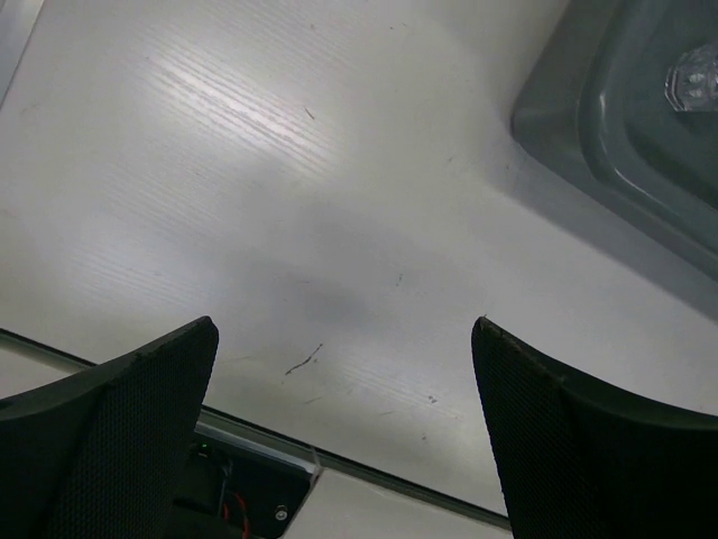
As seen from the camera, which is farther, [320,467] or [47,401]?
[320,467]

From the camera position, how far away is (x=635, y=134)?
367mm

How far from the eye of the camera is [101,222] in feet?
1.021

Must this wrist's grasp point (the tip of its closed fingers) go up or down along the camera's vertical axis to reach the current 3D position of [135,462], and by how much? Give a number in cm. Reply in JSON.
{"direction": "down", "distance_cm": 2.4}

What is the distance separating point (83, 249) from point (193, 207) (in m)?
0.084

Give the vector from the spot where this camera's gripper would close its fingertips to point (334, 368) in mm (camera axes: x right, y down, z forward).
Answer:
(-14, 64, 223)

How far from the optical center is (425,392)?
395mm

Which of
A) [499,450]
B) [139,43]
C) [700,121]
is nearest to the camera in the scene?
[499,450]

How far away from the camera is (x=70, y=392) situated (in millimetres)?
84

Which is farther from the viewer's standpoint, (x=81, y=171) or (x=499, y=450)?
(x=81, y=171)

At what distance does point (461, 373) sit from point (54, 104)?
37.2cm

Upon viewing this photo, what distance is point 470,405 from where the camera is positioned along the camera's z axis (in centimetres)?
40.7

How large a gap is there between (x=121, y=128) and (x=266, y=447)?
272mm

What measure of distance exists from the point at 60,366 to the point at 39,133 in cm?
16.7

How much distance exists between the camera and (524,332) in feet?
1.305

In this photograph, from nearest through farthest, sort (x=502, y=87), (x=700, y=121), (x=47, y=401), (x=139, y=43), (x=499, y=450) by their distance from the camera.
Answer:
(x=47, y=401)
(x=499, y=450)
(x=139, y=43)
(x=502, y=87)
(x=700, y=121)

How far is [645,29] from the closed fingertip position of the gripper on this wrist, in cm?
19.3

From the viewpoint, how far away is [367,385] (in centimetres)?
38.2

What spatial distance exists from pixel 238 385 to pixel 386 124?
23.8 centimetres

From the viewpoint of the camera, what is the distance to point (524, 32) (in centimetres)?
33.2

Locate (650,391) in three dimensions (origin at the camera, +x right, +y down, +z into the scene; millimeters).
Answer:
(296, 119, 443)

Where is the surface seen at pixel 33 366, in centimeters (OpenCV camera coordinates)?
(-23.9, 6.8, 31.9)

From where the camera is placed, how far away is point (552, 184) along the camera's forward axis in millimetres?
367

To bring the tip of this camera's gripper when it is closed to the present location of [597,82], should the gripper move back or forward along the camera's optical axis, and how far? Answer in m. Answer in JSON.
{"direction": "forward", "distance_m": 0.055}

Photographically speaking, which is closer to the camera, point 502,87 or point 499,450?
point 499,450

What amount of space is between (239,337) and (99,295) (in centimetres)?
10.6

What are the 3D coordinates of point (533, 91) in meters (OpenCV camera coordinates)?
(0.126, -0.132, 0.316)
